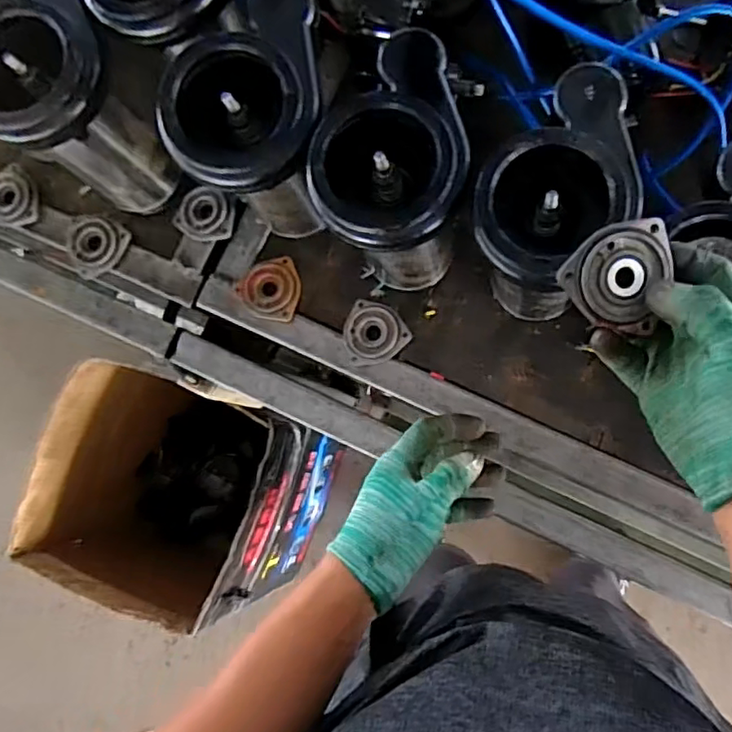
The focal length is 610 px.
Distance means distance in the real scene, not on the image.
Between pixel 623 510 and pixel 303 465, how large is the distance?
73.9 cm

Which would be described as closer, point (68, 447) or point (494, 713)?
point (494, 713)

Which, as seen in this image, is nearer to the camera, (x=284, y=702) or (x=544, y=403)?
(x=284, y=702)

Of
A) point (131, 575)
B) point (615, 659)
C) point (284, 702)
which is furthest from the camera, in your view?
point (131, 575)

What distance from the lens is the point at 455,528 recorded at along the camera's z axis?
4.189 ft

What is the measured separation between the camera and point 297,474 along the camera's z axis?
1153 millimetres

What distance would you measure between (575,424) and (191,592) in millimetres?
1017

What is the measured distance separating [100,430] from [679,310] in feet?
3.634

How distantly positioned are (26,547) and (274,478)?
0.409 m

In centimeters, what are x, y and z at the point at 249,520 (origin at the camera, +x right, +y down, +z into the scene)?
(-18.1, 25.6, 100.9)

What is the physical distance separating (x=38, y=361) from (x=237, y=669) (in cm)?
154.2

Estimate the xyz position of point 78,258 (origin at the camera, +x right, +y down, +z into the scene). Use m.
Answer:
(-0.301, -0.111, 0.719)

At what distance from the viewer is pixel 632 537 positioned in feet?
1.736

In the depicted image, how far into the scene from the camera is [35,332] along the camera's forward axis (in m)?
1.678

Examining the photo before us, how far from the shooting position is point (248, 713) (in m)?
0.367

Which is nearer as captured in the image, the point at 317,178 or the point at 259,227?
the point at 317,178

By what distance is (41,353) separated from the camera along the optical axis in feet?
5.626

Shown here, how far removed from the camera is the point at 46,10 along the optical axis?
0.558m

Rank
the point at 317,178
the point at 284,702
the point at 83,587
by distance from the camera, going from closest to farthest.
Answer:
the point at 284,702 → the point at 317,178 → the point at 83,587

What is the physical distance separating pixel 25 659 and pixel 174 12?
5.537 ft

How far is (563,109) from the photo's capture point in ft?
1.480

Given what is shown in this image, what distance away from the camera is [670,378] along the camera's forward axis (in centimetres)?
35.0

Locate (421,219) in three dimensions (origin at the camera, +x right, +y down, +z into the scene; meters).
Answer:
(0.045, -0.108, 0.463)
